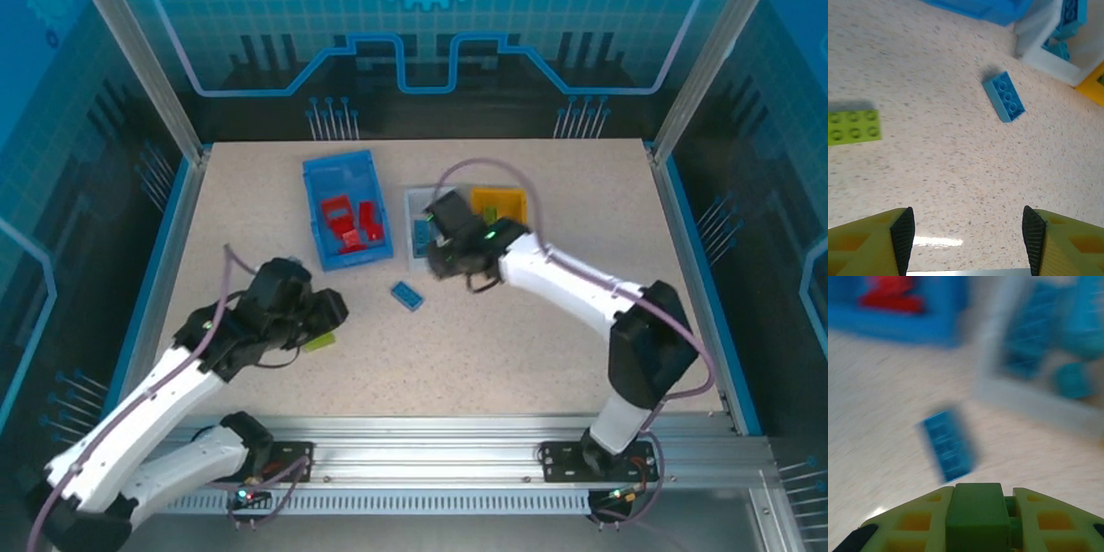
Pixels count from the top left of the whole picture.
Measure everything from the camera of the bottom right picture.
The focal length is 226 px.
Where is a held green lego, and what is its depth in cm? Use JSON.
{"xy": [974, 517], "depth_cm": 6.5}
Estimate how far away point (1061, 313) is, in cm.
19.0
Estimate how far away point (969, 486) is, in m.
0.088
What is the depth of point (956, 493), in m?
0.082
